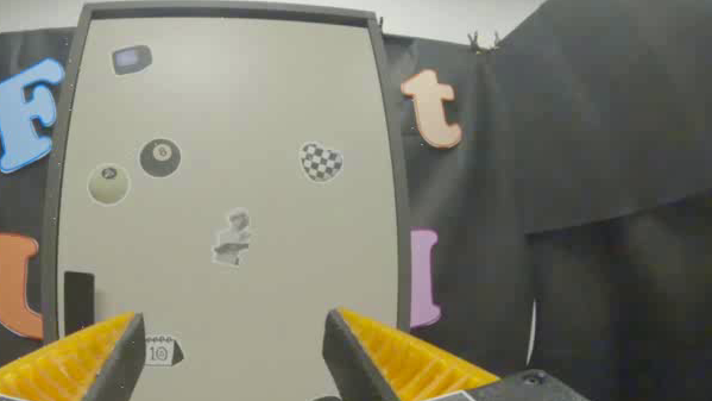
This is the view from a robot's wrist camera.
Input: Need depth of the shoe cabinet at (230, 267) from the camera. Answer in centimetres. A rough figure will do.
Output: 37 cm
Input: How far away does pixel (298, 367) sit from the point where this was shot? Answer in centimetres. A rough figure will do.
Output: 38 cm
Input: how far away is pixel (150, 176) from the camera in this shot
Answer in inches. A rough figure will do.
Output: 14 in
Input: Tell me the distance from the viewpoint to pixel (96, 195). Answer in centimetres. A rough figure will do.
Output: 33 cm
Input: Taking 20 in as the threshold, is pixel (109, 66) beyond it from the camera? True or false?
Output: false
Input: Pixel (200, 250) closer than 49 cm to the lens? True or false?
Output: true
